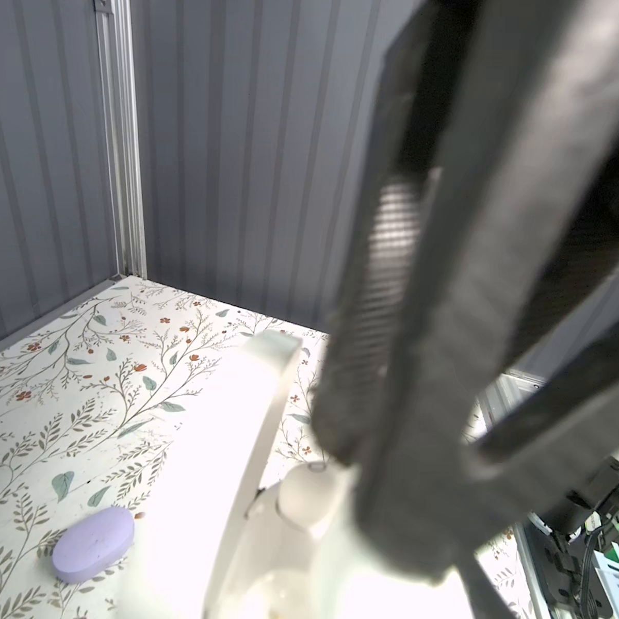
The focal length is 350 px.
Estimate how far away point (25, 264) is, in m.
0.519
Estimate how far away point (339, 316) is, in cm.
6.2
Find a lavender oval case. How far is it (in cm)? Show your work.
Location: (94, 542)
Edge pixels: (80, 522), (108, 566)
Span in pixels = sqrt((108 - 80)^2 + (566 - 522)^2) = 52 px
Real span: about 4.4 cm
Depth = focal length * real span / span in pixels = 350 * 4.4 / 52 = 29.6 cm
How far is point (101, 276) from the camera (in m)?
0.680
